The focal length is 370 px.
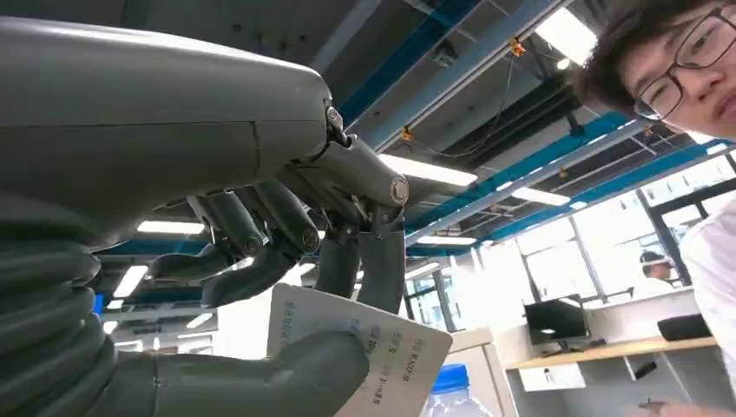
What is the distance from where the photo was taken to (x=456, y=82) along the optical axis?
95.34 inches

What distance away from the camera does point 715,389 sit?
1724mm

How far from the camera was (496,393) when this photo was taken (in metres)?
0.345

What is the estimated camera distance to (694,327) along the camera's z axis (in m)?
1.794

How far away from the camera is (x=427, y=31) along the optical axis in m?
2.090

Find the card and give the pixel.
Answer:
(373, 348)

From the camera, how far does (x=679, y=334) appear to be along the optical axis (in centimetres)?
183.8

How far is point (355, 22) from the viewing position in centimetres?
223.4
